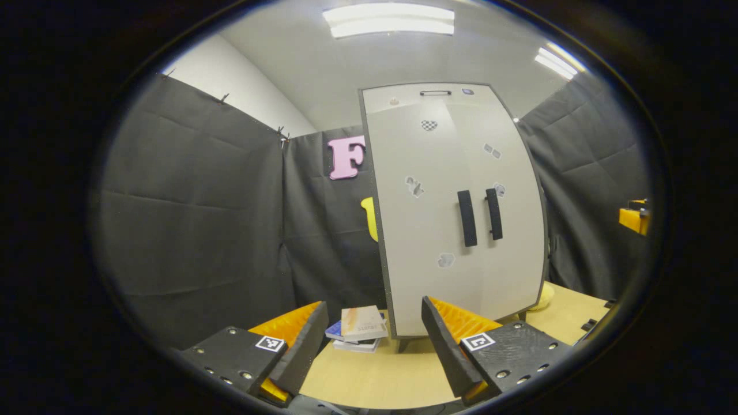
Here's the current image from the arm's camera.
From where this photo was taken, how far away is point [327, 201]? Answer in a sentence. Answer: The depth at point [327, 201] is 82.2 cm.
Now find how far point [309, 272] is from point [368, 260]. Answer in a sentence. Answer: The vector from point [368, 260] to point [309, 272] has a length of 28.8 cm.
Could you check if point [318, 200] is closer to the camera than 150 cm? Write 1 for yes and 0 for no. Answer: 1
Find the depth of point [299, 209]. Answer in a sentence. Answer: Point [299, 209] sits 81.4 cm from the camera.
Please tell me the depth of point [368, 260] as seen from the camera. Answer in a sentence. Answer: The distance from the camera to point [368, 260] is 79.3 cm.
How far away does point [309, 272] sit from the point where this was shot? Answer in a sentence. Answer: Relative to the camera, point [309, 272] sits at a depth of 78.8 cm.
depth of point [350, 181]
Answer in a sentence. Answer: The distance from the camera to point [350, 181] is 82.9 cm.
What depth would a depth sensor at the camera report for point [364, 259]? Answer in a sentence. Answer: In camera coordinates, point [364, 259] has a depth of 79.4 cm.
